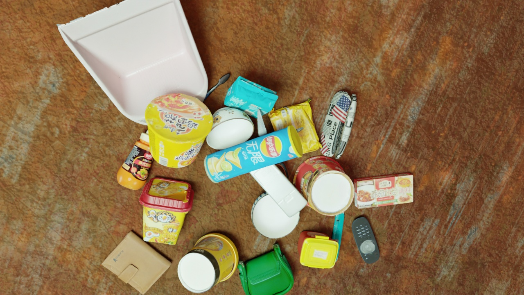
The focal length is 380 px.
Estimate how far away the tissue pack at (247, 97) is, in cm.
83.6
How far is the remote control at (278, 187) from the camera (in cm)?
86.9
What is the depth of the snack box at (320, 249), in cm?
94.8
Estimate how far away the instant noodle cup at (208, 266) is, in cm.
88.1
